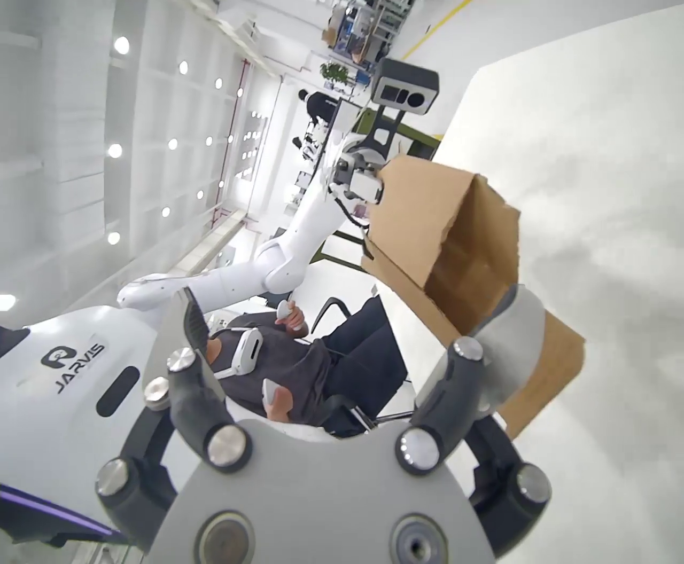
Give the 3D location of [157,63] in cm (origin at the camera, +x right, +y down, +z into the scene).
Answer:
(-311.4, -366.2, 424.1)

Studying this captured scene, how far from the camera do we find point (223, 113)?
21.136ft

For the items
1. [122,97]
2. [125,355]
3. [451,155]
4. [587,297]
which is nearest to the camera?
[587,297]

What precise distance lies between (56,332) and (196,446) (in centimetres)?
42.1

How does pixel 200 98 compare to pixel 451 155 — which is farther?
pixel 200 98

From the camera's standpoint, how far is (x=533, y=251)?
308 millimetres

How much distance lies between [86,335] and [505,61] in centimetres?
84.5

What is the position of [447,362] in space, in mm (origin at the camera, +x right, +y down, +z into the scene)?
(35, 29, 76)

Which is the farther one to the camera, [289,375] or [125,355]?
[289,375]

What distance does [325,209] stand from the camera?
0.448m

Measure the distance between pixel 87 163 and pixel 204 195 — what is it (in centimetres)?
311.1

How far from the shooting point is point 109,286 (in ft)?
15.269

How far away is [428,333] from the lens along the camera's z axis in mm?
470

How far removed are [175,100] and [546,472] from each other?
6.810 meters

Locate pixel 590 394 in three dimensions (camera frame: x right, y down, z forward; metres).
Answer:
(0.235, 0.114, 0.207)

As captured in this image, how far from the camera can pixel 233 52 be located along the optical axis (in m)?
5.998

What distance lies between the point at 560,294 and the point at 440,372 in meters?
0.284

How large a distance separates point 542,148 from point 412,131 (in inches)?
28.22

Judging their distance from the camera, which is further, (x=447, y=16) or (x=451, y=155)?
(x=447, y=16)

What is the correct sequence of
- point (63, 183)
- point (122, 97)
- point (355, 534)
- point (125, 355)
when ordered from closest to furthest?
point (355, 534), point (125, 355), point (63, 183), point (122, 97)

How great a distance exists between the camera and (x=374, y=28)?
4.403 meters

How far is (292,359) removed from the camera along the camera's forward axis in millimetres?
941

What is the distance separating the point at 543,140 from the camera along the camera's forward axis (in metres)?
0.332
